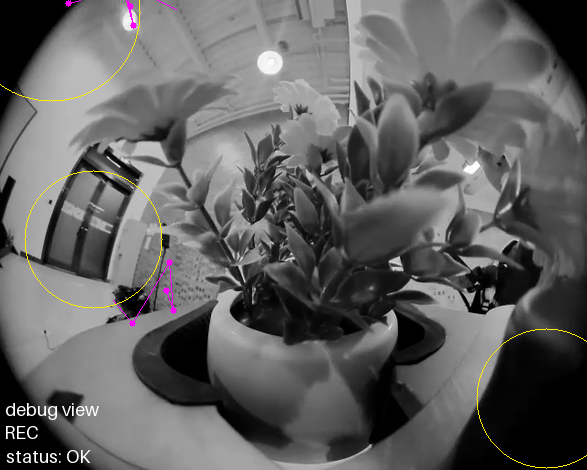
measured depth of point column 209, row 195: 2.30 meters
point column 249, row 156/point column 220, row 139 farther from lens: point column 220, row 139
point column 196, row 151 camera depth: 3.15 meters
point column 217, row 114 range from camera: 3.56 meters
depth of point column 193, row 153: 3.15 meters
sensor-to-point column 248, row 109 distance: 3.27 meters
